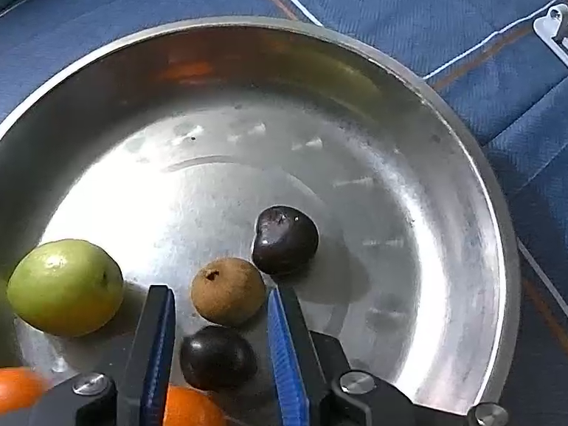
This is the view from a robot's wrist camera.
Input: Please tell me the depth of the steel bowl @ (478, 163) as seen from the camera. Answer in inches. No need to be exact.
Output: I'd say 6 inches.
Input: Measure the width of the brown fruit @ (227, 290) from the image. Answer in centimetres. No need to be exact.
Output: My estimate is 3 centimetres.
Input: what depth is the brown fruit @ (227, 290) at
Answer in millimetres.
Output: Estimated at 157 millimetres.
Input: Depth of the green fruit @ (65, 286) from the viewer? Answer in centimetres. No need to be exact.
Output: About 15 centimetres from the camera.
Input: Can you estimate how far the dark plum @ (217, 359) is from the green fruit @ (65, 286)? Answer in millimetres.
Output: Roughly 60 millimetres in a straight line.
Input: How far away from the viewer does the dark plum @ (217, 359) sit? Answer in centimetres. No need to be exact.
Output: Looks like 15 centimetres.
